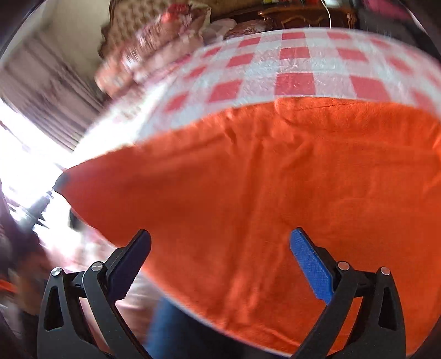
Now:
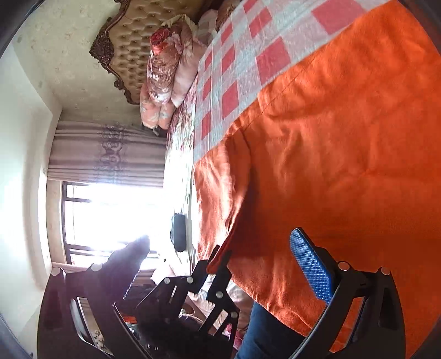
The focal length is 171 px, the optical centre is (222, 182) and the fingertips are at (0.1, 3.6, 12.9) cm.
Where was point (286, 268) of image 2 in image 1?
[263, 276]
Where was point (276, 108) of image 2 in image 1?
[297, 118]
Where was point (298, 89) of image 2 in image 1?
[328, 114]
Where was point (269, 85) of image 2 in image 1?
[295, 98]
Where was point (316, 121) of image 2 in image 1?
[333, 144]
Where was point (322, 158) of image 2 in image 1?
[331, 174]
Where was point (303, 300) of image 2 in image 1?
[281, 314]
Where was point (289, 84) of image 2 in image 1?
[321, 107]
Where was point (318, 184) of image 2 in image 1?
[321, 193]
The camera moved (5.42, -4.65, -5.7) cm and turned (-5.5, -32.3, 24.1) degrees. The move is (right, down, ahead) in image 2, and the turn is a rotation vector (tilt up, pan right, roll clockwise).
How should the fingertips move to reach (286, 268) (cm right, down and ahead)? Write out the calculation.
In image 1: (263, 276)
Lens distortion: large, but it mostly cancels out here
Corrected for the turn = (263, 276) rotated by (5.5, 32.3, -24.1) degrees = (444, 234)
Shift in x = 444 - 286 = 158 px
Pixels from centre = 444 - 222 = 222 px
Depth = (focal length × move right - pixels from centre × move ahead) / shift = (171 × 5.42 - 222 × (-5.7)) / 158 = (926.82 - (-1265.4)) / 158 = 2192.22 / 158 = 13.9 cm
Right of the camera ≈ 6.1 cm
Down from the camera ≈ 8.2 cm
From the fingertips = (right, down, depth) - fingertips = (6.1, 8.2, 13.9) - (0.1, 3.6, 12.9) = (6.0, 4.6, 1.0) cm
Would closing now pinch that exact spot? no
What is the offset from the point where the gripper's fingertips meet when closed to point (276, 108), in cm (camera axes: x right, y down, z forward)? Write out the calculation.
In image 1: (297, 118)
Lens distortion: large, but it mostly cancels out here
Corrected for the turn = (297, 118) rotated by (5.5, 32.3, -24.1) degrees = (410, -12)
Shift in x = 410 - 276 = 134 px
Pixels from centre = 410 - 222 = 188 px
Depth = (focal length × move right - pixels from centre × move ahead) / shift = (171 × 5.42 - 188 × (-5.7)) / 134 = (926.82 - (-1071.6)) / 134 = 1998.42 / 134 = 14.9 cm
Right of the camera ≈ 5.3 cm
Down from the camera ≈ -7.2 cm
From the fingertips = (right, down, depth) - fingertips = (5.3, -7.2, 14.9) - (0.1, 3.6, 12.9) = (5.2, -10.8, 2.0) cm
Would closing now pinch that exact spot? no
